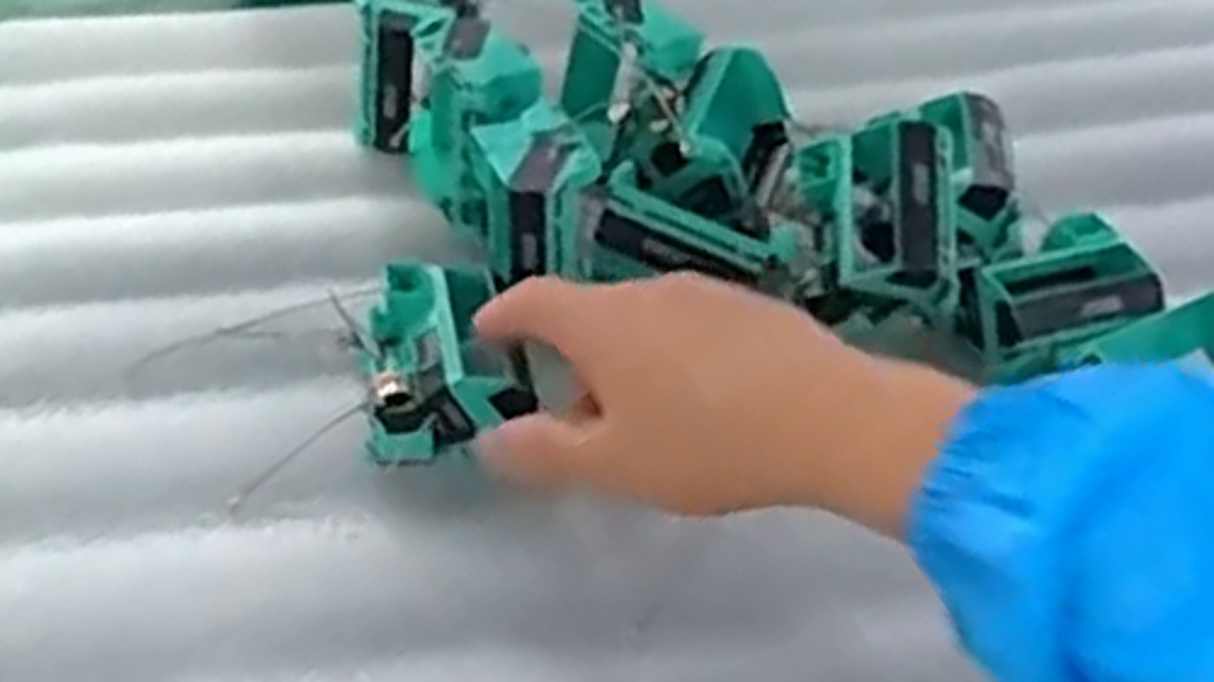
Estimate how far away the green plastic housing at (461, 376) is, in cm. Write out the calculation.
Opposite edges: (418, 263), (418, 465)
Physical span ~ 7.1 cm
Apparent span = 465 - 263 = 202 px
Focal length ~ 1500 px
Distance = focal length * physical span / apparent span = 1500 * 7.1 / 202 = 52.7 cm
